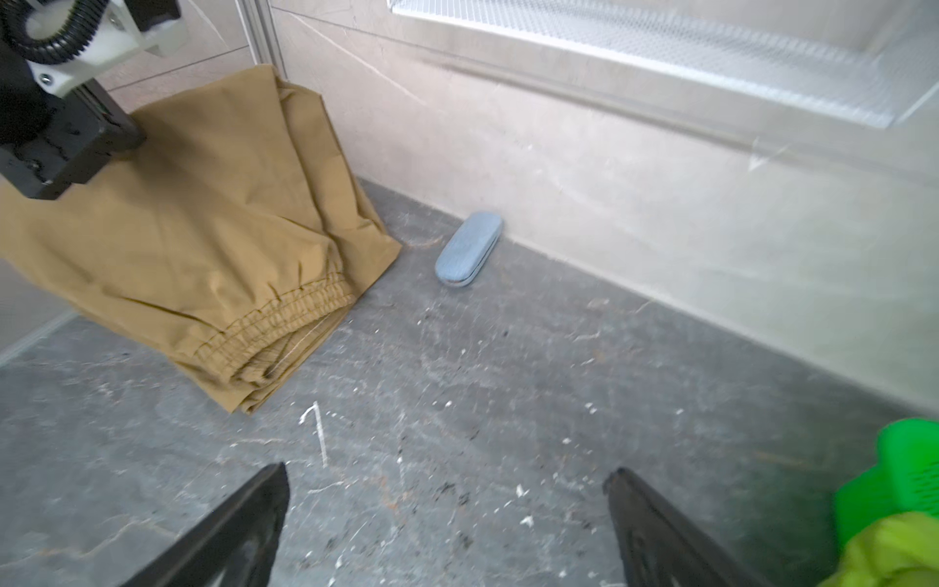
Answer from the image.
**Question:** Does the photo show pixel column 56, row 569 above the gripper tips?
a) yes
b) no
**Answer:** b)

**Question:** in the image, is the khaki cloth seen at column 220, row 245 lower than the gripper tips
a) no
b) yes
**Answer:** a)

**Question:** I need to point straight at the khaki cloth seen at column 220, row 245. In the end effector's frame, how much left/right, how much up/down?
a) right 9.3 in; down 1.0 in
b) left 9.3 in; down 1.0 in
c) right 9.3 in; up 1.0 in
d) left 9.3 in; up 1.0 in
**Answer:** b)

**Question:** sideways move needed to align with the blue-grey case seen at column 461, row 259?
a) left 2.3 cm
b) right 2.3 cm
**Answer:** b)

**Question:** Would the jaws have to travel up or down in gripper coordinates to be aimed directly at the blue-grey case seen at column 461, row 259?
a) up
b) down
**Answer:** b)

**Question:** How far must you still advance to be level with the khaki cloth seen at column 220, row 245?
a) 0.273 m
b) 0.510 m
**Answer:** a)

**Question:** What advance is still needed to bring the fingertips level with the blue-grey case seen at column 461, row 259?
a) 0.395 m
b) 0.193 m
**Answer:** a)

